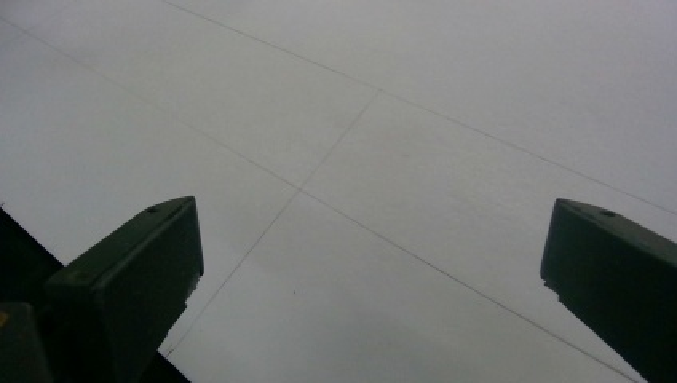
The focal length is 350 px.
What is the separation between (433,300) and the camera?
17.2 centimetres

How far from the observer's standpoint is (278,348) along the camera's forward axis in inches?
6.56

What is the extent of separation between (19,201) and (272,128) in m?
0.17

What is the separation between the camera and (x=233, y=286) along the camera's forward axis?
0.18m

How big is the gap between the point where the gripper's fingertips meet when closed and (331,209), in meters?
0.09

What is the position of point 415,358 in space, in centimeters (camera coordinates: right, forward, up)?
(3.7, 16.0, -7.7)

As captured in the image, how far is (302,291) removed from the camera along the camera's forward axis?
0.18 metres

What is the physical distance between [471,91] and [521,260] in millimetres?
118

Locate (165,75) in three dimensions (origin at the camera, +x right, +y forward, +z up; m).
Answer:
(-0.131, 0.264, 0.089)

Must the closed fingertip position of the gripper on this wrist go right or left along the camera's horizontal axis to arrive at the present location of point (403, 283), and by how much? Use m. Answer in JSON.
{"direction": "right", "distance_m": 0.025}

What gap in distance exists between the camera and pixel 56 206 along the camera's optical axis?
21.4 cm

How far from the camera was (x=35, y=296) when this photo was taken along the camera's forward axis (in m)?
0.19

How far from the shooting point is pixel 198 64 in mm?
267

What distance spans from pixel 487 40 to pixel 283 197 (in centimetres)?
19.1

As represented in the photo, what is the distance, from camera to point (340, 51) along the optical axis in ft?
0.86

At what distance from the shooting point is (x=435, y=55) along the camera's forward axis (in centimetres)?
25.3

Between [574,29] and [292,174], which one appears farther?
[574,29]

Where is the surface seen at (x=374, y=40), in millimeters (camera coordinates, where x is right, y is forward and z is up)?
(29, 265, 117)

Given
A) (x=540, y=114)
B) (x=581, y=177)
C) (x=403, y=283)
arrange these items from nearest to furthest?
1. (x=403, y=283)
2. (x=581, y=177)
3. (x=540, y=114)

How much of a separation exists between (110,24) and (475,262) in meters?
0.35

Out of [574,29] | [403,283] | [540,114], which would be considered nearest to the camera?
[403,283]

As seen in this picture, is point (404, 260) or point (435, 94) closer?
point (404, 260)

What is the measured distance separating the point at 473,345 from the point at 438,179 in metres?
0.09

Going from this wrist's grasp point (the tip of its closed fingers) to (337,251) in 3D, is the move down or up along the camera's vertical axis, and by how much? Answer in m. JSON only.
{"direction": "down", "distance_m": 0.024}

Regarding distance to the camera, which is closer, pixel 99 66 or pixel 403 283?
pixel 403 283

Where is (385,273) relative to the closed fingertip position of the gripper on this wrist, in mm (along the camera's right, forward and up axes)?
(16, 68, -34)

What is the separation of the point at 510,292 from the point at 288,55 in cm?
21.9
